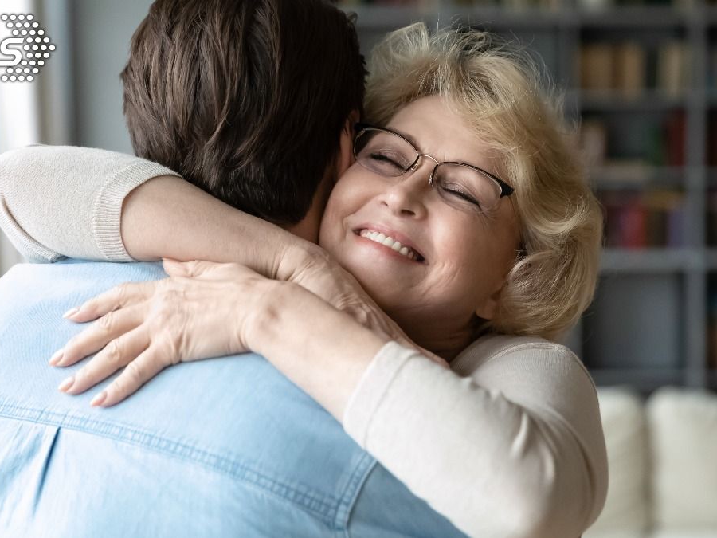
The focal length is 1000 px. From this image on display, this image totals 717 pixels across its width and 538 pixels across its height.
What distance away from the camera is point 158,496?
928 mm

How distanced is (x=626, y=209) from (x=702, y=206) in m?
0.42

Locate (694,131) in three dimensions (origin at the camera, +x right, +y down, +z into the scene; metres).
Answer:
(1.89, -0.77, 5.64)

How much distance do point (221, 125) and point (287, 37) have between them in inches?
4.8

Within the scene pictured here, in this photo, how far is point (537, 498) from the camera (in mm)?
896

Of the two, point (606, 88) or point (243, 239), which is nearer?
point (243, 239)

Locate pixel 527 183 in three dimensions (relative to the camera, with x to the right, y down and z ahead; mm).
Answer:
(234, -118, 1386)

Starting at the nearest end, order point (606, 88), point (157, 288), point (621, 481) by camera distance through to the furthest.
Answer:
point (157, 288) → point (621, 481) → point (606, 88)

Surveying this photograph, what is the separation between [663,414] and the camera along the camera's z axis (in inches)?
147

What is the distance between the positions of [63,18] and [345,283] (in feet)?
10.1

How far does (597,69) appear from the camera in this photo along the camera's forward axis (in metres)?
5.67

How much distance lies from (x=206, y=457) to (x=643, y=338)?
5442 millimetres

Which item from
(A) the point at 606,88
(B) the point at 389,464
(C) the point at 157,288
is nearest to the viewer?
(B) the point at 389,464

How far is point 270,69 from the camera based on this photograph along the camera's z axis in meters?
1.09

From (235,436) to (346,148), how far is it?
52cm

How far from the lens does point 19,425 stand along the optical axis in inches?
39.6

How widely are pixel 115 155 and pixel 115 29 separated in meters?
2.89

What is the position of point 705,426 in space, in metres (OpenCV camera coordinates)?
(1.27, 0.58, 3.66)

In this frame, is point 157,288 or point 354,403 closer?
point 354,403

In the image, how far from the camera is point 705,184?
18.8 ft

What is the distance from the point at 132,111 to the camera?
1.17 m

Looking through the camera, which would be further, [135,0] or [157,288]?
[135,0]

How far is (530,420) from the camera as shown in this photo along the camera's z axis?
0.94 m
